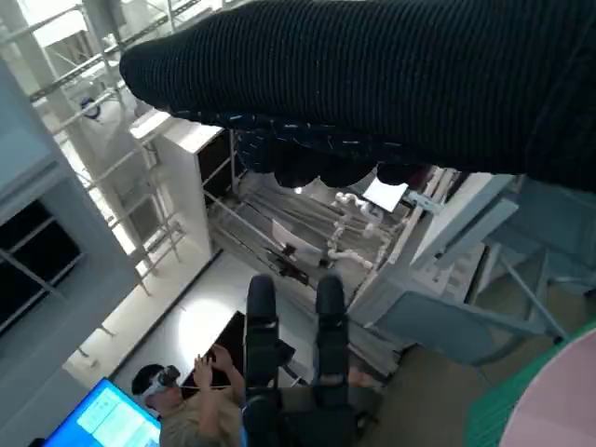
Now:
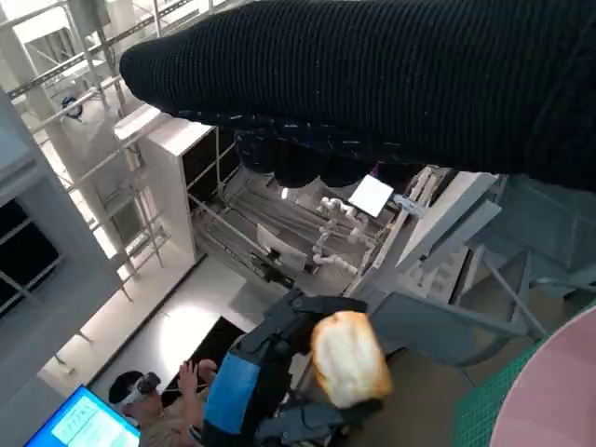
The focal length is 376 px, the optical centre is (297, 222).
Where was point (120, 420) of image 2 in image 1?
[141, 412]
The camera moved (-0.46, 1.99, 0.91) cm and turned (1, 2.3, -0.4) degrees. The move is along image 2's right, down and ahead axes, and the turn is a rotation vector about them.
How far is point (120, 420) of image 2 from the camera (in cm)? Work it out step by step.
Match in image 1: (141, 412)
Lens distortion: small
Corrected for the turn = (141, 412) rotated by (-1, -2.3, 0.4) degrees = (120, 423)
Parallax in y = 423 - 420 = 3 px, too small to triangulate
Depth by eye ~ 264.3 cm
